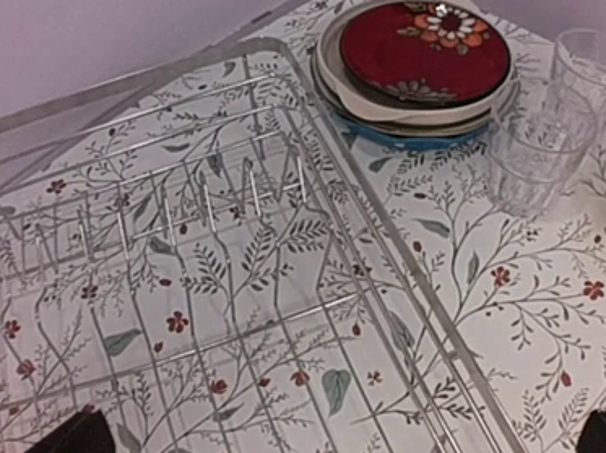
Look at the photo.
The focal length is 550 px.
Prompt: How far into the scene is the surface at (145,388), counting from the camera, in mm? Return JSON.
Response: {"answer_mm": 370}

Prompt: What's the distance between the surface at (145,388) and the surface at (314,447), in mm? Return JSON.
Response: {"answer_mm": 124}

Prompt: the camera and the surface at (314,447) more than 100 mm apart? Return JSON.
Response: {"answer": true}

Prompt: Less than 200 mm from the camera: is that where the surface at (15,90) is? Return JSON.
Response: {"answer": false}

